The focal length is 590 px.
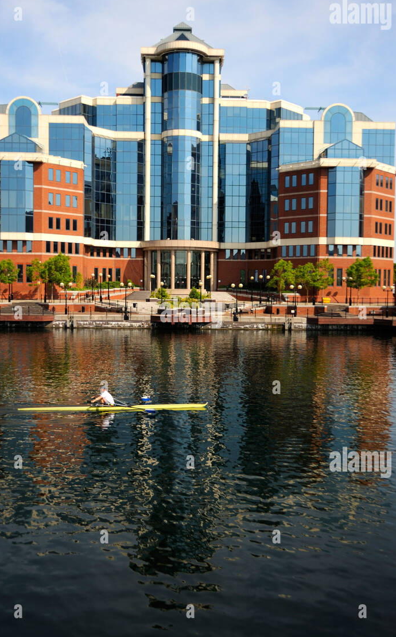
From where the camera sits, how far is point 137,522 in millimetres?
17205

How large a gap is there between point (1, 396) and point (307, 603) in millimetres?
25752

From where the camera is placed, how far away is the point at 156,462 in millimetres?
23007

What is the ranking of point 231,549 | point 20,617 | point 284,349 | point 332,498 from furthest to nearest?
point 284,349
point 332,498
point 231,549
point 20,617

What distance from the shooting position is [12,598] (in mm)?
13192

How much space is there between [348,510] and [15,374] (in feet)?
97.6

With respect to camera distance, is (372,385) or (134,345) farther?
(134,345)

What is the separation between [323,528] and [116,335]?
60.0m

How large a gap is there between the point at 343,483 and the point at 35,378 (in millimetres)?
25762

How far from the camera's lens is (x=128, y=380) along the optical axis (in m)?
40.8

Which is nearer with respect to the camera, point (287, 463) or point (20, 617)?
point (20, 617)

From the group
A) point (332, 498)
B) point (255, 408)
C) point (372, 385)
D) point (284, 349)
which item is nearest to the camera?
point (332, 498)

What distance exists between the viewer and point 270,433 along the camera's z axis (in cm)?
2764

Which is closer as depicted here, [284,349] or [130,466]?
[130,466]

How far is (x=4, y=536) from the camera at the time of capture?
16.3 m

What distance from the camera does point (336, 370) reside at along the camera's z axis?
4769 cm

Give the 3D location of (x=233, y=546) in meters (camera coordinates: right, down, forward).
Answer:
(0.98, 6.22, 15.82)

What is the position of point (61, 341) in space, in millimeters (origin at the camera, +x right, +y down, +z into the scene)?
(-15354, 2619, 65967)

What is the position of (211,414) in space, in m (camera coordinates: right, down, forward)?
(0.72, 5.19, 31.40)

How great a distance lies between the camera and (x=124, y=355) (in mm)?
54054

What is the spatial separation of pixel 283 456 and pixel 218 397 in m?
12.2

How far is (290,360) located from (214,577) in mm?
40324

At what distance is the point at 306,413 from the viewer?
32272 mm
